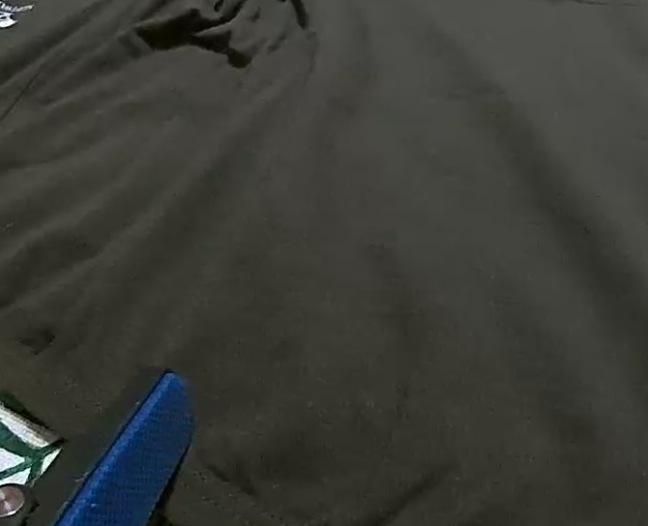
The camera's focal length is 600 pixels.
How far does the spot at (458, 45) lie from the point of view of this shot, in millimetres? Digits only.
192
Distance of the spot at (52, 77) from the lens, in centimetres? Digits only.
21.7
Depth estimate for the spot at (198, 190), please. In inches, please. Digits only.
6.3
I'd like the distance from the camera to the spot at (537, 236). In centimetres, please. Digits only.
13.5
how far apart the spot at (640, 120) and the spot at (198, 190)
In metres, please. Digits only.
0.124
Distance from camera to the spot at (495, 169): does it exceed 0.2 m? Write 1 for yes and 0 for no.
0
